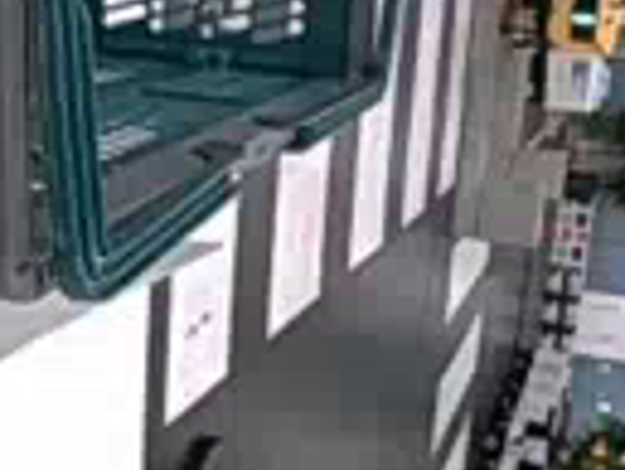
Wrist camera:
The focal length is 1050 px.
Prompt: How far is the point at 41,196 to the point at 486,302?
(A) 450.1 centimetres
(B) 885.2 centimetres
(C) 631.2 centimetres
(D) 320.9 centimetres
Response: (B)

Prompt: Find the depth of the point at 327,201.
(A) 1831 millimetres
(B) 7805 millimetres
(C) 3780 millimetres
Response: (C)

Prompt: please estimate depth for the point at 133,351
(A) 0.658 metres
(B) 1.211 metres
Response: (A)

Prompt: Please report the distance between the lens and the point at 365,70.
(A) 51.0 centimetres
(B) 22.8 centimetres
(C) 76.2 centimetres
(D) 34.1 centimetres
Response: (A)

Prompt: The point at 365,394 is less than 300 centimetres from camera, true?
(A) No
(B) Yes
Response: (A)

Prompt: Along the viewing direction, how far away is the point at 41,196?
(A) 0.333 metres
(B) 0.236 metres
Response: (B)

